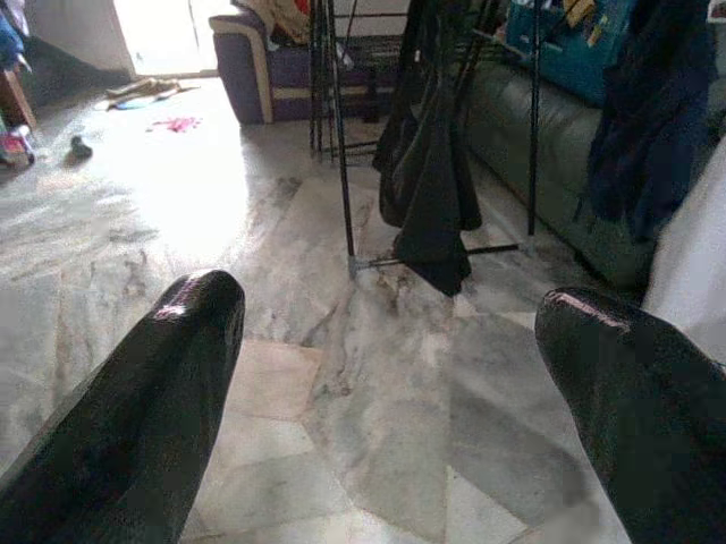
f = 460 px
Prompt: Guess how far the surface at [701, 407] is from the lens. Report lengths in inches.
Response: 2.4 in

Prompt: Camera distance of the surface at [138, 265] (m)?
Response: 1.318 m

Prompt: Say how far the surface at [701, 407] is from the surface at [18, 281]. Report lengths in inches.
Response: 61.7 in

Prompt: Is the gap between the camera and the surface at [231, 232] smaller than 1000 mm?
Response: No

